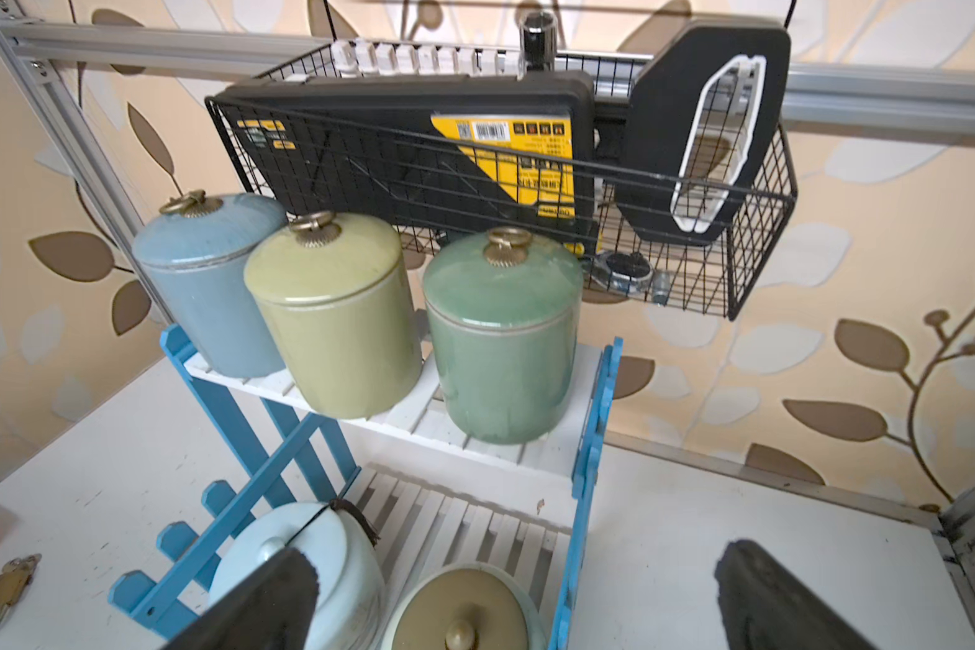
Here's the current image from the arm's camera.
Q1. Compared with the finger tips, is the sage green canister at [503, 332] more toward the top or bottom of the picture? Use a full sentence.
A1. The sage green canister at [503, 332] is closer to the top edge than the finger tips.

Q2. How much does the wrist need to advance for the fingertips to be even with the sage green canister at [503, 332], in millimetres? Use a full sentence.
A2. Along the tool axis, the sage green canister at [503, 332] sits beyond the tool tip by 105 mm.

